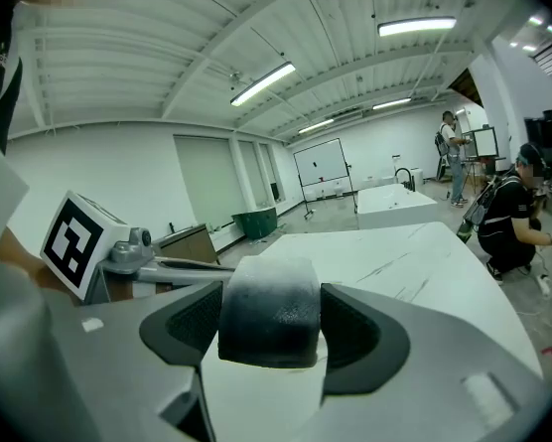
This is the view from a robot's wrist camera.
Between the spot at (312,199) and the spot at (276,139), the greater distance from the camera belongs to the spot at (312,199).
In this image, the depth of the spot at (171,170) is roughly 220 centimeters.
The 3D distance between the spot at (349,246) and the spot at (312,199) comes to 519 centimeters.
